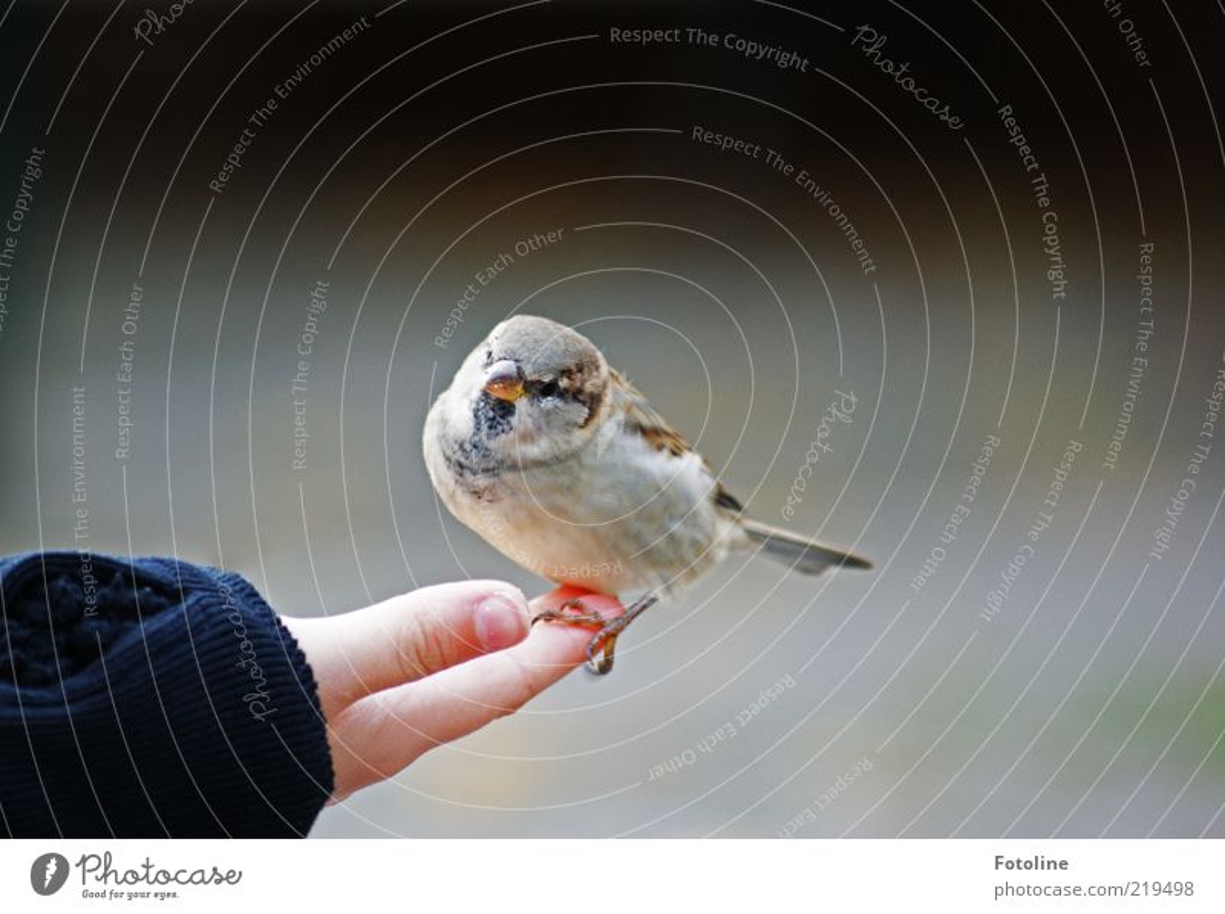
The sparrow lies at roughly 43cm from the camera.
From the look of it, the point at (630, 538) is 44cm from the camera.
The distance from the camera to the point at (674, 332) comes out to 44cm.
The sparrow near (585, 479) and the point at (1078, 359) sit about 13cm from each other.
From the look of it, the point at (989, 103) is 45cm from the camera.
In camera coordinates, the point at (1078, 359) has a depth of 44cm.
